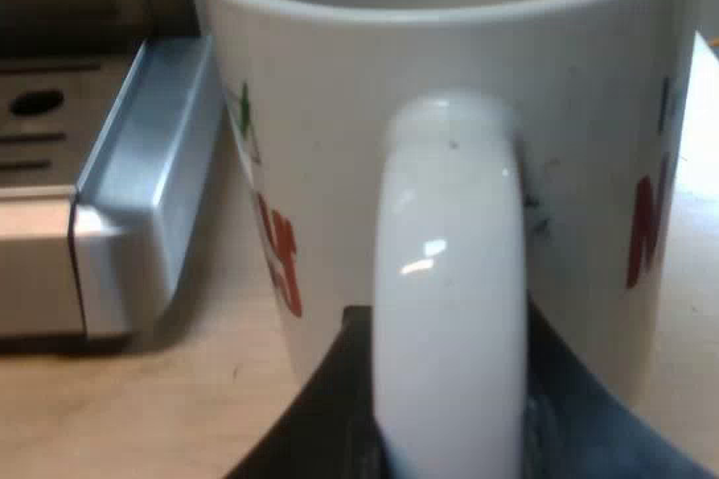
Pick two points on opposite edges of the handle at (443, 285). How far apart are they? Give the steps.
True size ≈ 1.7 cm
Opposite edges: (376, 285), (526, 285)
Size in the image = 526 − 376 = 150 px
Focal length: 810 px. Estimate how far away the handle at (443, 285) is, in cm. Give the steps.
Distance = focal length × true size ÷ size in the image = 810 × 1.7 ÷ 150 = 9.2 cm
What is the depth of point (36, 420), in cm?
25.7
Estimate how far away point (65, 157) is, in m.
0.271
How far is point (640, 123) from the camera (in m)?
0.128
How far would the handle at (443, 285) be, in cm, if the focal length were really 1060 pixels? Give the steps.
Distance = focal length × true size ÷ size in the image = 1060 × 1.7 ÷ 150 = 12.0 cm
